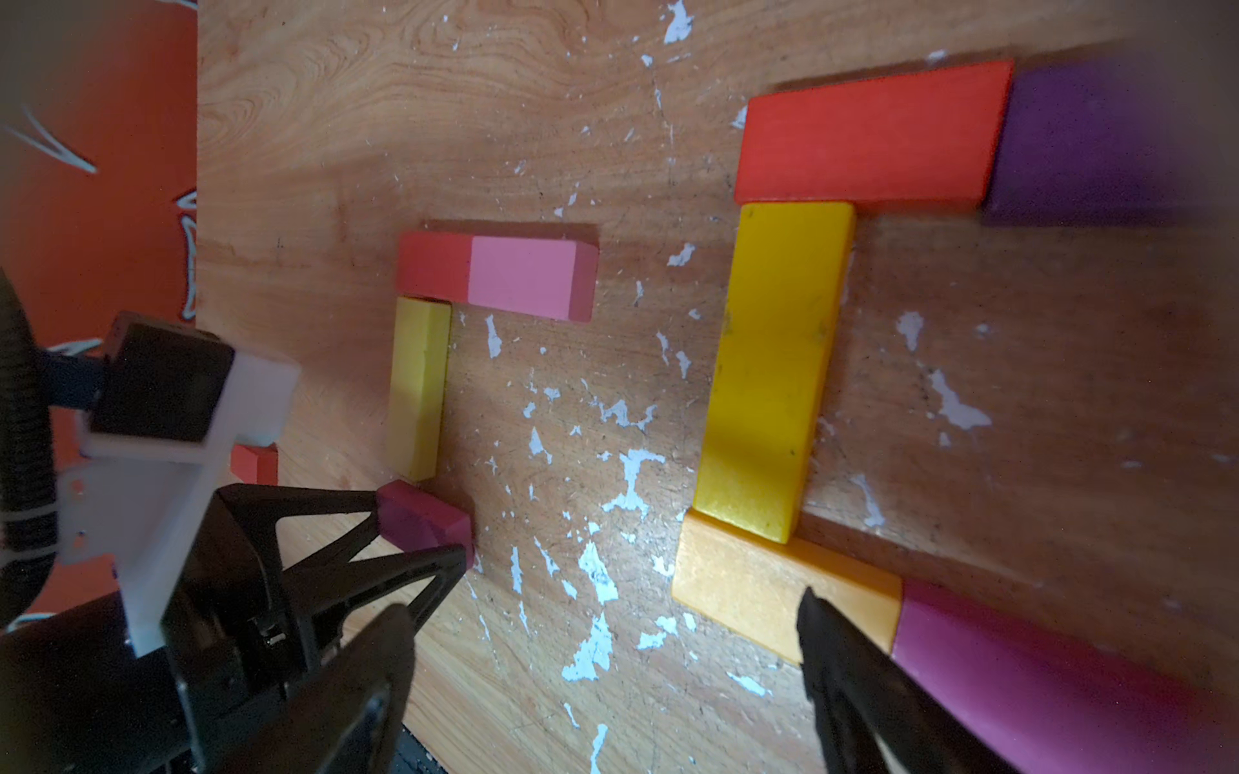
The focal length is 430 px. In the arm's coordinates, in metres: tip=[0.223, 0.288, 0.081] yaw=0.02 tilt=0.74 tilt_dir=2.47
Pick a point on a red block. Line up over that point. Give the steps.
Red block: at (872, 133)
Spot straight below the gripper: (703, 547)
Error right in the image ≈ 0.043 m
Error up in the image ≈ 0.109 m
Image right, in the arm's axes = (cos(yaw), sin(yaw)) = (cos(0.02), sin(0.02)) = (1.000, 0.020)
Image up, in the arm's axes = (-sin(yaw), cos(yaw)) = (-0.020, 1.000)
Move = error right * image right + error up * image up = 0.043 * (1.000, 0.020) + 0.109 * (-0.020, 1.000) = (0.041, 0.110) m
Goal = tip + move = (0.223, 0.288) + (0.041, 0.110) = (0.264, 0.398) m
Length of the move = sqrt(0.041^2 + 0.110^2) = 0.117 m
Lined up to begin with (within 0.02 m)? 0.117 >= 0.02, so no
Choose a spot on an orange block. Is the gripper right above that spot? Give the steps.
Orange block: at (737, 583)
Spot straight below the gripper: (703, 547)
Error right in the image ≈ 0.011 m
Error up in the image ≈ -0.008 m
Image right, in the arm's axes = (cos(yaw), sin(yaw)) = (cos(0.02), sin(0.02)) = (1.000, 0.020)
Image up, in the arm's axes = (-sin(yaw), cos(yaw)) = (-0.020, 1.000)
Move = error right * image right + error up * image up = 0.011 * (1.000, 0.020) + (-0.008) * (-0.020, 1.000) = (0.011, -0.008) m
Goal = tip + move = (0.223, 0.288) + (0.011, -0.008) = (0.234, 0.280) m
Length of the move = sqrt(0.011^2 + (-0.008)^2) = 0.014 m
Lined up (within 0.02 m)? 0.014 < 0.02, so yes
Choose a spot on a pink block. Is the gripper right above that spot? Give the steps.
Pink block: at (523, 278)
Spot straight below the gripper: (703, 547)
Error right in the image ≈ -0.079 m
Error up in the image ≈ 0.087 m
Image right, in the arm's axes = (cos(yaw), sin(yaw)) = (cos(0.02), sin(0.02)) = (1.000, 0.020)
Image up, in the arm's axes = (-sin(yaw), cos(yaw)) = (-0.020, 1.000)
Move = error right * image right + error up * image up = -0.079 * (1.000, 0.020) + 0.087 * (-0.020, 1.000) = (-0.081, 0.085) m
Goal = tip + move = (0.223, 0.288) + (-0.081, 0.085) = (0.142, 0.373) m
Length of the move = sqrt((-0.081)^2 + 0.085^2) = 0.117 m
Lined up (within 0.02 m)? 0.117 >= 0.02, so no
